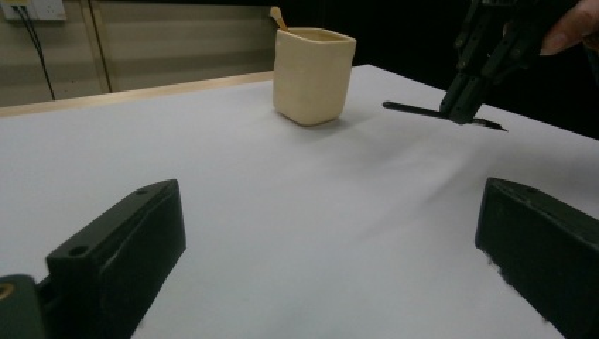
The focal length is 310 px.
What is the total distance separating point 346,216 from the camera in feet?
0.885

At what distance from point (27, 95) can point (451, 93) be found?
1.482 metres

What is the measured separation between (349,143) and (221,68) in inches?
58.15

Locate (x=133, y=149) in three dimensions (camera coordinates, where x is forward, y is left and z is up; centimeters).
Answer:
(32.1, 17.4, 2.1)

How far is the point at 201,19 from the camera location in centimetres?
148.2

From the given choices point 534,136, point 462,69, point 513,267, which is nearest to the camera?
point 513,267

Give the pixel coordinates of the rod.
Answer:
(416, 109)

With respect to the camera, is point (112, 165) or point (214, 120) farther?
point (214, 120)

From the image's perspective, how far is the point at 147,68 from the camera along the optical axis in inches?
56.28

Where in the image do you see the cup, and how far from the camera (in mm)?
[314,75], 367 mm

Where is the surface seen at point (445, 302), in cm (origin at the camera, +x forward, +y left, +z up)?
(20.6, -10.0, -9.1)

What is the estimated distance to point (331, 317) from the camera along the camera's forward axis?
0.621ft

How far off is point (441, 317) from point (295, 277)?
3.85 inches

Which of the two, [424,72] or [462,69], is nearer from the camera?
[462,69]

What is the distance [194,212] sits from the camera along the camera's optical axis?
25.3 cm

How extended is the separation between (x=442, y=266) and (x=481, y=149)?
0.823 ft

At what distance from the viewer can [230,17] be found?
62.11 inches

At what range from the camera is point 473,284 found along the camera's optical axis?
0.730 ft

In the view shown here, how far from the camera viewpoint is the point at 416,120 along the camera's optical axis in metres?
0.473
